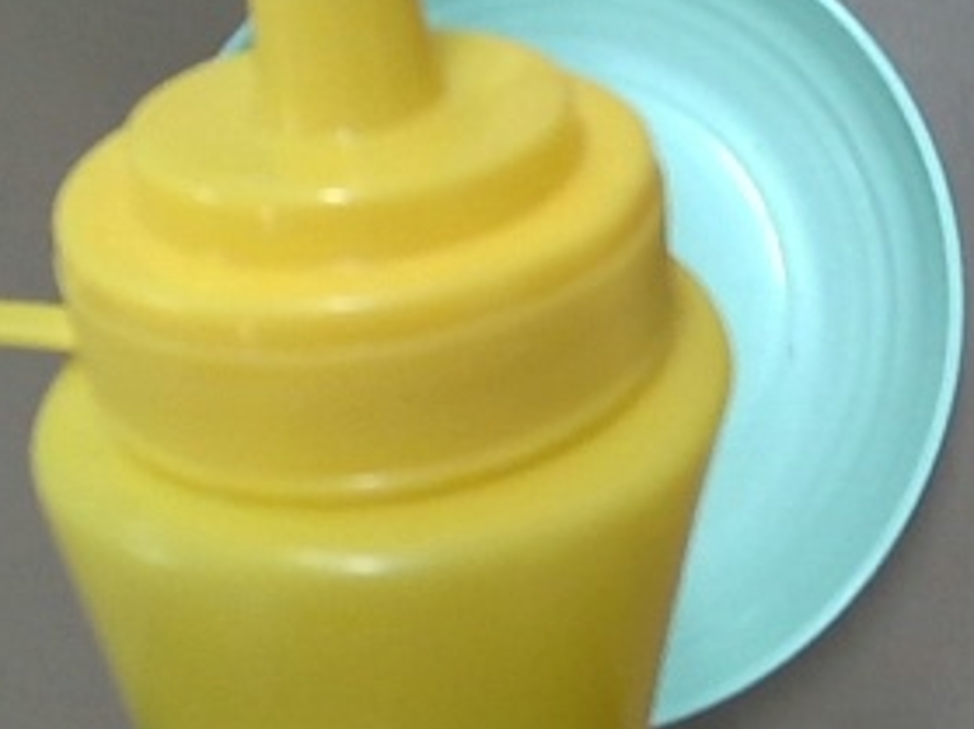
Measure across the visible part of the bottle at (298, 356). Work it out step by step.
Actual span ~ 4.0 cm
Edge pixels: (63, 307), (715, 445)
Span in pixels = sqrt((715 - 63)**2 + (445 - 307)**2) = 666 px
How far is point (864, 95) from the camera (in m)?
0.310
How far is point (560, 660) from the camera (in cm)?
8.0
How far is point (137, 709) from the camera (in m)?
0.084
